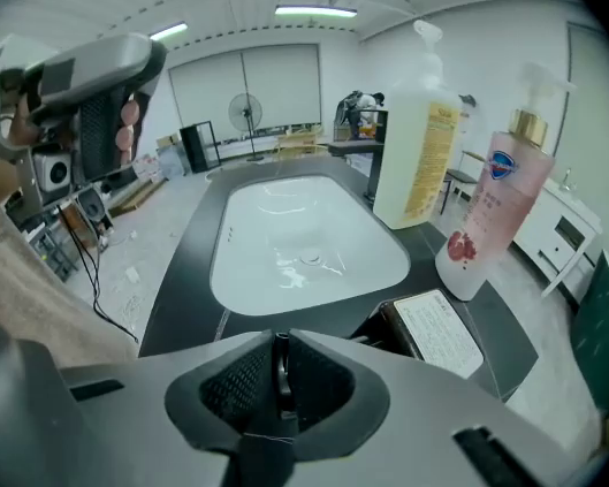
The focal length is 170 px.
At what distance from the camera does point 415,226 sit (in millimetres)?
292

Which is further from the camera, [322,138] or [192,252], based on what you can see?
[322,138]

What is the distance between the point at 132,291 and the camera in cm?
102.6

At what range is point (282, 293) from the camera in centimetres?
21.1

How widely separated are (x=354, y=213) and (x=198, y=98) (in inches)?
196.75

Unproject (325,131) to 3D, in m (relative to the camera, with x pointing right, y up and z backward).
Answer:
(0.611, 2.982, -4.220)

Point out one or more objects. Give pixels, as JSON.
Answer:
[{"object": "fallen bottle", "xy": [435, 333]}]

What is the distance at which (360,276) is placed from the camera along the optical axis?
0.23 m

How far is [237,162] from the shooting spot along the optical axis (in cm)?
363.4

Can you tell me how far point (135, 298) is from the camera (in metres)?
0.98

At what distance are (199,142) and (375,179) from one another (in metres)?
4.03

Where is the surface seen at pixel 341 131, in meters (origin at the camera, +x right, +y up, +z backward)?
(0.955, 2.732, -3.859)

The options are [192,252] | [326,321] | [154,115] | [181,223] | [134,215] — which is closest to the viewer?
[326,321]

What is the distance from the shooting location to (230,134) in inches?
144.91

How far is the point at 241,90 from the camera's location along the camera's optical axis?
3155 mm

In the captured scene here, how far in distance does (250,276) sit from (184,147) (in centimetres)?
411.5

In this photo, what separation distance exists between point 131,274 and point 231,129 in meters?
4.02

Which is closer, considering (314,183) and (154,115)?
(314,183)
